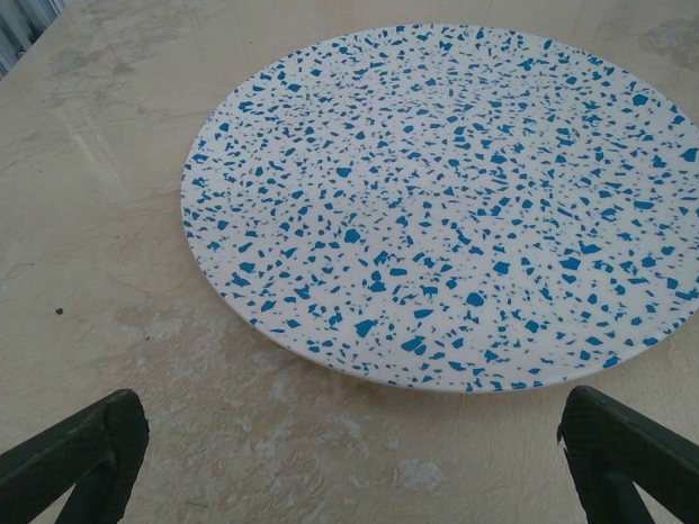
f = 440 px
the point at (283,461) z distance from camera	0.15 m
the point at (127,444) z distance from camera	0.09 m
farther from viewpoint the point at (30,488) vs the point at (8,351)	the point at (8,351)
the point at (659,32) distance from lens	0.29 m
depth of the point at (430,147)	0.23 m
distance from camera to the point at (250,491)	0.14 m
